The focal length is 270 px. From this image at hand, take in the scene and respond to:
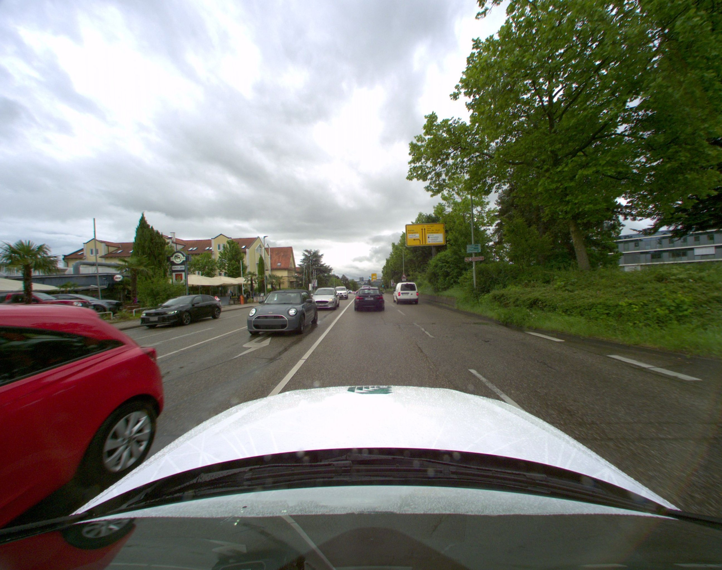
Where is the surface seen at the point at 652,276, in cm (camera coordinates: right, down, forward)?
(817, -19, 771)

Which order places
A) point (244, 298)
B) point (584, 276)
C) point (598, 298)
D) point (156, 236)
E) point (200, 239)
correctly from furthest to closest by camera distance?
point (200, 239) → point (244, 298) → point (156, 236) → point (584, 276) → point (598, 298)

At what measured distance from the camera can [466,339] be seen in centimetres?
731

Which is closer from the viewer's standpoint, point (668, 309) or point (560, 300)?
point (668, 309)

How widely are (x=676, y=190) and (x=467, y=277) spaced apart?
9447 mm

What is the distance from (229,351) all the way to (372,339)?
3.52 meters

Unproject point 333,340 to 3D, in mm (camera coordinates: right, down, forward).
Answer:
(-880, 1535, 7303)

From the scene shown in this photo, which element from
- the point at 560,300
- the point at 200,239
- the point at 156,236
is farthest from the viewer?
the point at 200,239

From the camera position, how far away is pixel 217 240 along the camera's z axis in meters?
58.7

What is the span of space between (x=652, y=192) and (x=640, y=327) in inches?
311

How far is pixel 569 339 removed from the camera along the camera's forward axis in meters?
7.55

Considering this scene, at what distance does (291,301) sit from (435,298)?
1622 cm

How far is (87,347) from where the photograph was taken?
2146 mm

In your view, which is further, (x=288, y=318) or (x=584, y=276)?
(x=584, y=276)

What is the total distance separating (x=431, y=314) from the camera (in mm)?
12984

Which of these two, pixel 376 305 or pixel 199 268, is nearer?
pixel 376 305

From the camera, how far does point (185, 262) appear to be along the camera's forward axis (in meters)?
22.2

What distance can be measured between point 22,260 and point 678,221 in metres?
33.4

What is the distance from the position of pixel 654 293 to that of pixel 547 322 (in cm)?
246

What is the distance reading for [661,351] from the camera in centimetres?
553

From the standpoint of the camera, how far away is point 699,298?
6161mm

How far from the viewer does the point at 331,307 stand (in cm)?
1899

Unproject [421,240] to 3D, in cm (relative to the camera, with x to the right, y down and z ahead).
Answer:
(505, -385, 2480)
